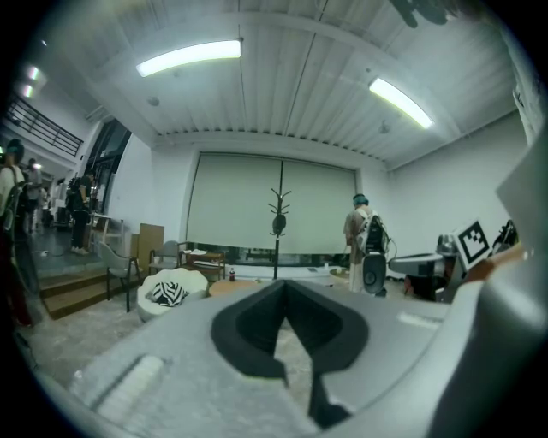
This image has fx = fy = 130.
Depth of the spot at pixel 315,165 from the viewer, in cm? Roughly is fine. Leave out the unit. 255
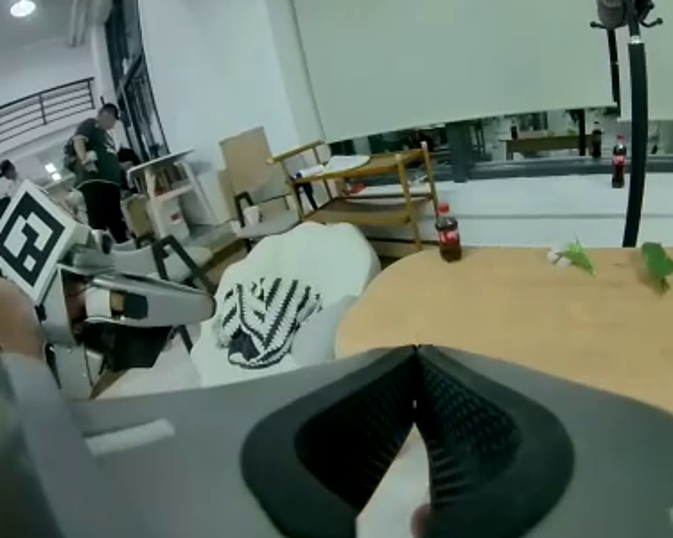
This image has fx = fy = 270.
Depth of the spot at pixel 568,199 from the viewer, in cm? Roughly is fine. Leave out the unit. 85
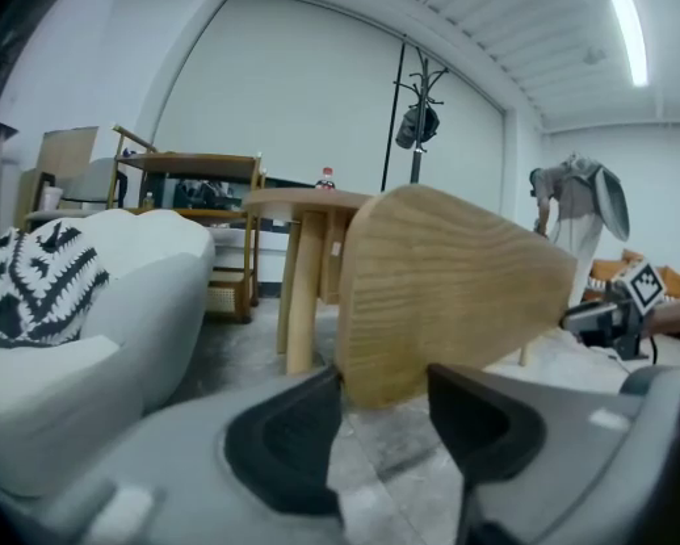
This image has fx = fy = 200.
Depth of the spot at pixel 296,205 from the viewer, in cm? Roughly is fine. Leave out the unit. 22
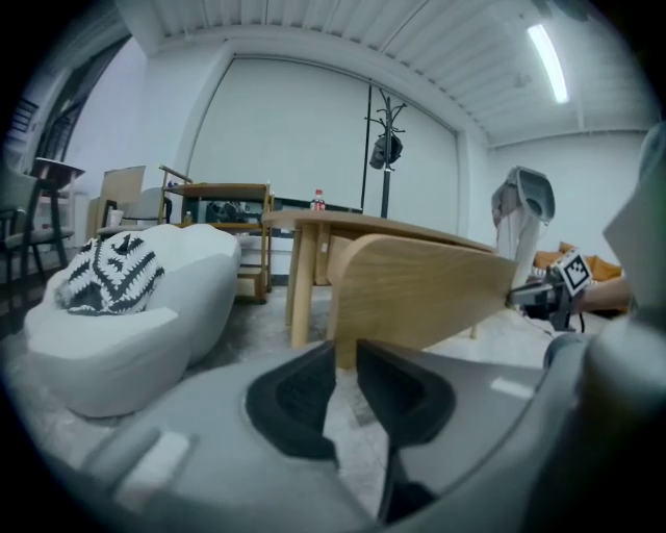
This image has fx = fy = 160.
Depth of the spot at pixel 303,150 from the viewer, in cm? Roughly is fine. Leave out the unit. 126
